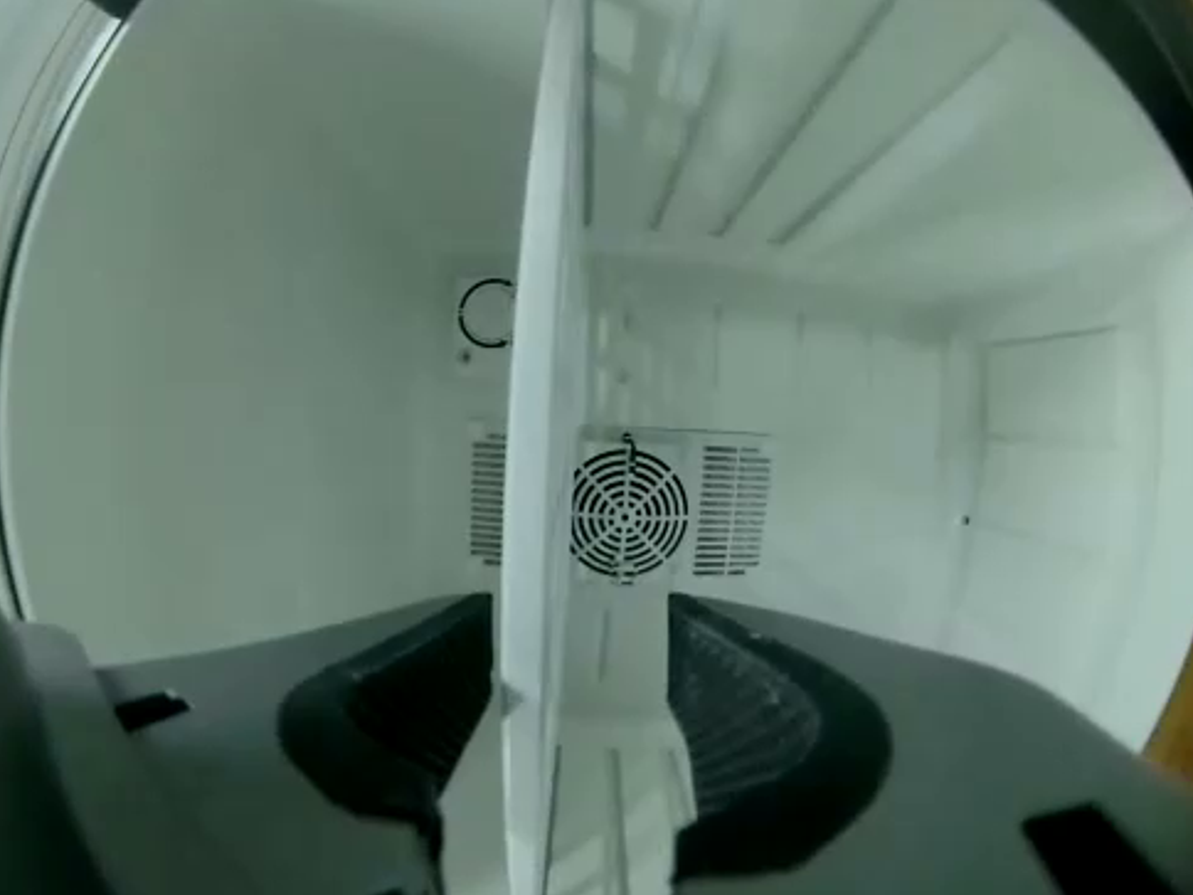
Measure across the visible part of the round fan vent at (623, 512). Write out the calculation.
Real size ≈ 8.6 cm
Opposite edges: (586, 565), (662, 459)
Size in the image = √((662 − 586)² + (565 − 459)²) = 130 px
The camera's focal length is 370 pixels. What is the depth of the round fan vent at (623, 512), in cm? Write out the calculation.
Distance from the camera = focal length × real size ÷ size in the image = 370 × 8.6 ÷ 130 = 24.5 cm
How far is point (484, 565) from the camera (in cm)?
24.3
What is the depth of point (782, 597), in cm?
23.4
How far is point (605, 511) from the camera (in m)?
0.236
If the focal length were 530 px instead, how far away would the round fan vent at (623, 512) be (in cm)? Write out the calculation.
Distance from the camera = focal length × real size ÷ size in the image = 530 × 8.6 ÷ 130 = 35.1 cm
